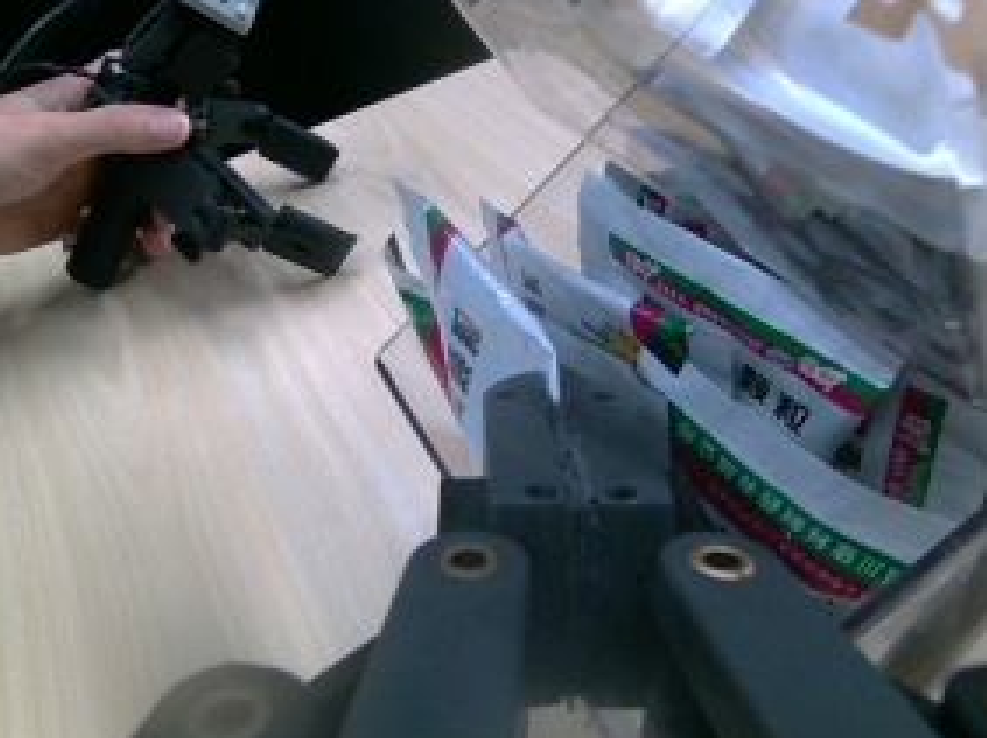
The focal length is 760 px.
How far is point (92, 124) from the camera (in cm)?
31.0
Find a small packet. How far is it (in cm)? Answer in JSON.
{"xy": [810, 379], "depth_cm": 13.2}
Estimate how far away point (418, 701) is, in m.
0.054
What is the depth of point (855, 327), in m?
0.123
